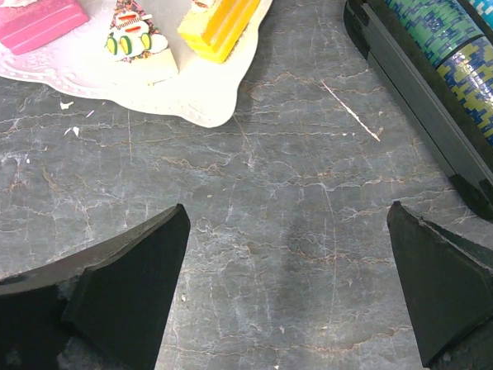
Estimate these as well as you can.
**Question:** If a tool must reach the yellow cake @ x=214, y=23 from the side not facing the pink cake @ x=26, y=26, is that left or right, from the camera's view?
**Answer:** Right.

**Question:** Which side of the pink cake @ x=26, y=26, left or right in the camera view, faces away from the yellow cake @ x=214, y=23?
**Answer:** Left.

